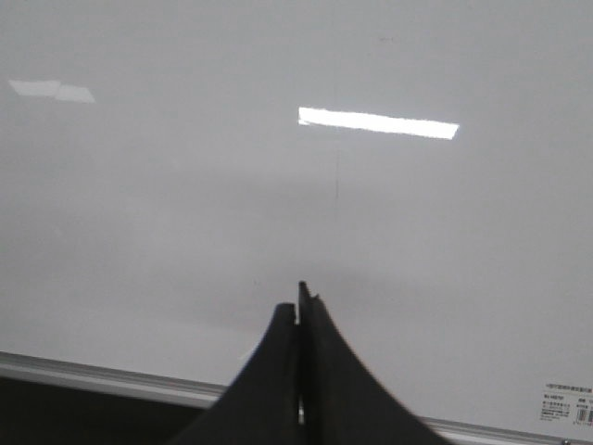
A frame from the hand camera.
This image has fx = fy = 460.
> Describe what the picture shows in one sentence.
A dark gripper points toward a blank, glossy whiteboard with a metal edge, bright light reflections and a small printed label in the lower right corner.
> The small label sticker at pixel (567, 408) — depth? Report lengths in cm.
33.1 cm
> Find the depth of the whiteboard at pixel (186, 205). Report lengths in cm.
32.5 cm
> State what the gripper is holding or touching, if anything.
The gripper does not appear to be holding anything.
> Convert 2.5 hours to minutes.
150 minutes
> distance the whiteboard at pixel (186, 205) and the small label sticker at pixel (567, 408)
Report lengths in cm.
31.0 cm
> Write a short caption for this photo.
Dark gripper before a blank whiteboard
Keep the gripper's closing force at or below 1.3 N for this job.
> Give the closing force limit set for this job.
1.3 N
> How far back from the lens is the spot at pixel (251, 18)? Report lengths in cm.
30.3 cm
